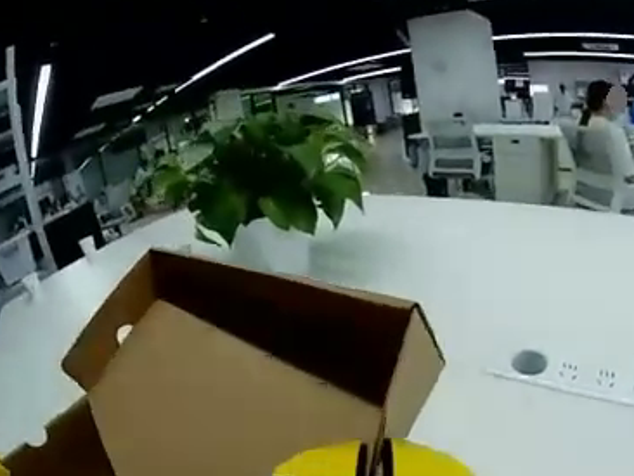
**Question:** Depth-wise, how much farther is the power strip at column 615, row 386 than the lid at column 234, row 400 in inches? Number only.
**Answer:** 2.3

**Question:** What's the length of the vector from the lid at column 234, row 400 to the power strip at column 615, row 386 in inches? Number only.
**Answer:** 13.3

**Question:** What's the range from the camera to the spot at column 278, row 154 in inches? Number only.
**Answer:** 21.6

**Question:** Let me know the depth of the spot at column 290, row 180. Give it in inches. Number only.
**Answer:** 22.0

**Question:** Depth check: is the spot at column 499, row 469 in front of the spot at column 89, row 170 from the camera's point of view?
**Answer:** Yep

